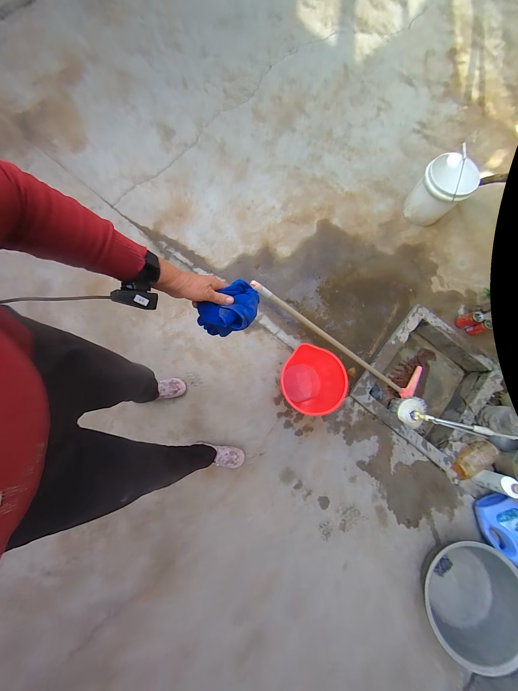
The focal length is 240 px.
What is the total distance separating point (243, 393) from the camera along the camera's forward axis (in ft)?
3.869

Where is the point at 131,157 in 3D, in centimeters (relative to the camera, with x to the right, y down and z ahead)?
(-79.0, -116.2, 148.2)

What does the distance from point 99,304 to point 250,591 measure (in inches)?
59.54

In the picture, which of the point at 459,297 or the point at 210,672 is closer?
the point at 210,672

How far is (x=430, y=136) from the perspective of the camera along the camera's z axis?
148.6 centimetres

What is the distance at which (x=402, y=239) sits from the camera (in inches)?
54.73

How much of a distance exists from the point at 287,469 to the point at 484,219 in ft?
5.919

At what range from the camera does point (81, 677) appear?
2.988ft

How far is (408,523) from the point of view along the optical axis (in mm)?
1072

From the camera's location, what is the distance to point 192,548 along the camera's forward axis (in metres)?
1.039

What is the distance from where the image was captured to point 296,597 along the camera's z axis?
1.020 meters

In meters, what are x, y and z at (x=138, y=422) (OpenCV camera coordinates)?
(-0.569, 0.361, 1.131)

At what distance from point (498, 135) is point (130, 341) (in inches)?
99.91

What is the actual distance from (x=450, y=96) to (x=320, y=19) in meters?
0.968

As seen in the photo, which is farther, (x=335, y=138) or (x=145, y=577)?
(x=335, y=138)

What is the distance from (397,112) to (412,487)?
211.5cm

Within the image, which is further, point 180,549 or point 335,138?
point 335,138

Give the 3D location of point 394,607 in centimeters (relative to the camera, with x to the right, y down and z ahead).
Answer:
(57.6, 110.9, 101.5)

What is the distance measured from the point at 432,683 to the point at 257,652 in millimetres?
689

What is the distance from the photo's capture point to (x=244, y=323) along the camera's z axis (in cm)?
50.1

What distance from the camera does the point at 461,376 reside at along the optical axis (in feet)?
4.403
